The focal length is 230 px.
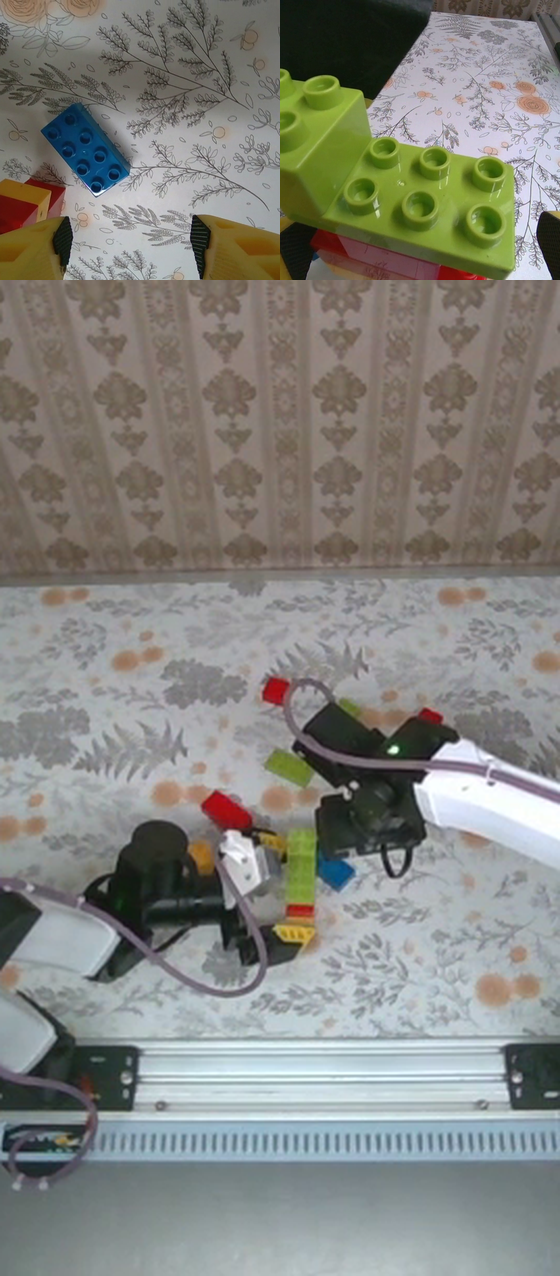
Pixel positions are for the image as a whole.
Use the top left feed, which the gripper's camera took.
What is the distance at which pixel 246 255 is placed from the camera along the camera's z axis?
0.06 metres

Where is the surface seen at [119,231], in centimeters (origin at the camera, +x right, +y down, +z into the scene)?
(-1.7, 7.9, 19.4)

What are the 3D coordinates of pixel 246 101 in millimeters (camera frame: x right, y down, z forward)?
(78, -28, 170)

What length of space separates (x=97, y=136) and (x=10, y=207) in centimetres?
6.8

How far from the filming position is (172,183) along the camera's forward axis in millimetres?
184

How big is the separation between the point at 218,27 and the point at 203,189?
12.1 cm

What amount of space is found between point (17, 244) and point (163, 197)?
5.19 inches

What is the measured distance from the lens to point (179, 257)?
199 mm

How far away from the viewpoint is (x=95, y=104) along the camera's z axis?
17.1 centimetres

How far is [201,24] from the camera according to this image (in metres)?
0.16

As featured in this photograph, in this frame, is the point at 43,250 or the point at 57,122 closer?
the point at 43,250

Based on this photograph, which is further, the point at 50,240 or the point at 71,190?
the point at 71,190

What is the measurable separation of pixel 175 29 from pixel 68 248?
0.491ft

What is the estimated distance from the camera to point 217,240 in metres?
0.07

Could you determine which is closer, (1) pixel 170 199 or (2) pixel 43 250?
(2) pixel 43 250

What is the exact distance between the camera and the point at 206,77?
0.546ft

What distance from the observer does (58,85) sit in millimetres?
168

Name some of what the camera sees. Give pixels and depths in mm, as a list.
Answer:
- blue oblong brick (87, 149): 158 mm
